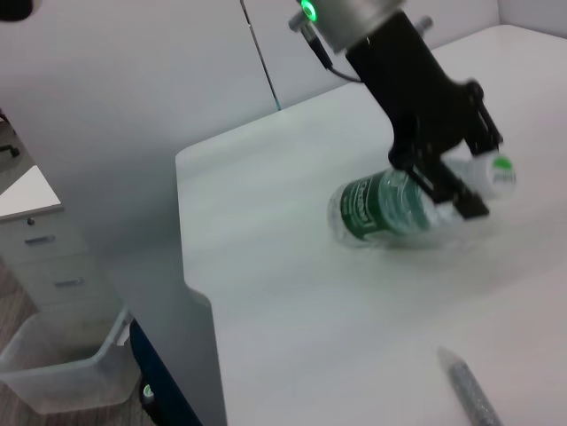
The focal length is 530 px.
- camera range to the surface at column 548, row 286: 400 millimeters
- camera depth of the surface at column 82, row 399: 1587 millimeters
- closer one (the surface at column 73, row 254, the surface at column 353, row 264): the surface at column 353, row 264
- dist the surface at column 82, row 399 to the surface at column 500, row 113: 1434 millimeters
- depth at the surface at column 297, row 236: 563 millimeters
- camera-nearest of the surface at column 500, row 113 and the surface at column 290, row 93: the surface at column 500, row 113
